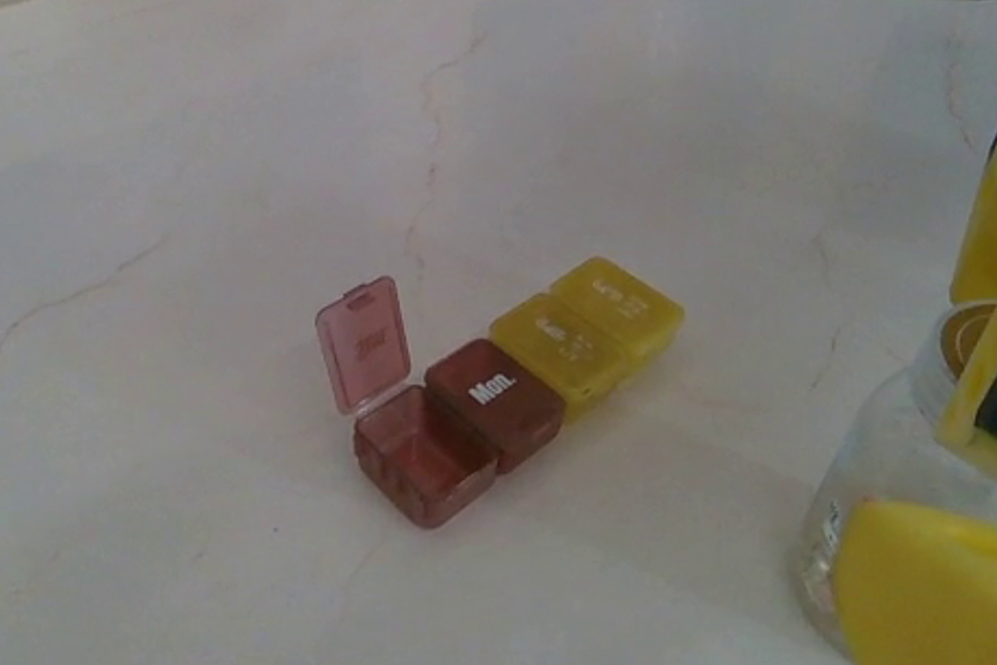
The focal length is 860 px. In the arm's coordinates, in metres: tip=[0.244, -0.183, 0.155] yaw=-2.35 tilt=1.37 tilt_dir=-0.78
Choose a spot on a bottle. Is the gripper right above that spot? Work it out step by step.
Bottle: at (891, 459)
Spot straight below the gripper: below the image
Error right in the image ≈ 0.109 m
Error up in the image ≈ 0.069 m
Image right, in the arm's axes = (cos(yaw), sin(yaw)) = (cos(-2.35), sin(-2.35)) = (-0.703, -0.711)
Image up, in the arm's axes = (-sin(yaw), cos(yaw)) = (0.711, -0.703)
Move = error right · image right + error up · image up = 0.109 · (-0.703, -0.711) + 0.069 · (0.711, -0.703) = (-0.028, -0.126) m
New position = tip + move = (0.244, -0.183) + (-0.028, -0.126) = (0.216, -0.309) m
Length of the move = √((-0.028)² + (-0.126)²) = 0.129 m
Lined up (within 0.02 m)? 0.129 ≥ 0.02, so no
